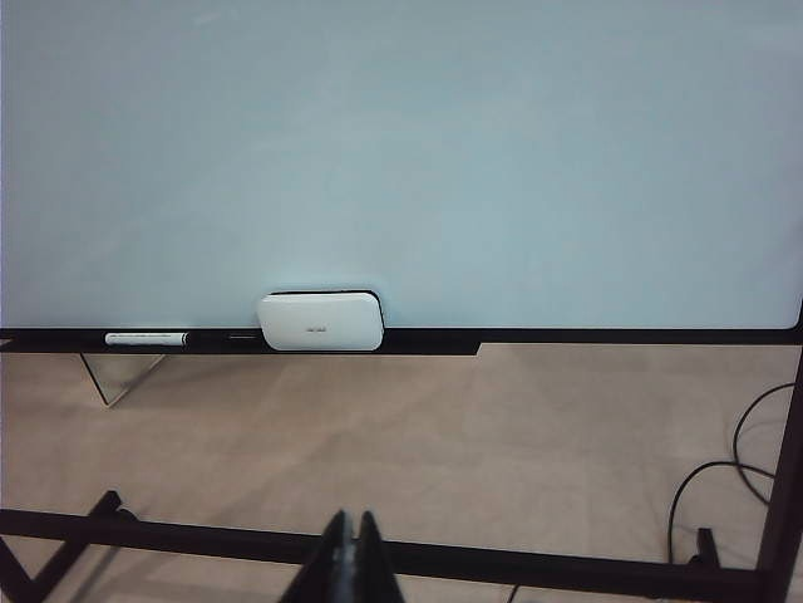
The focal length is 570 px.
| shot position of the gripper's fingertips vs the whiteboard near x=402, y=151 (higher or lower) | lower |
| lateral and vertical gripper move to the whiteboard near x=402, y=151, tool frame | left: 1 cm, down: 7 cm |
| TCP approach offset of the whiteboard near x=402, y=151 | 42 cm |
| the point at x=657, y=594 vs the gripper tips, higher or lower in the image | lower |
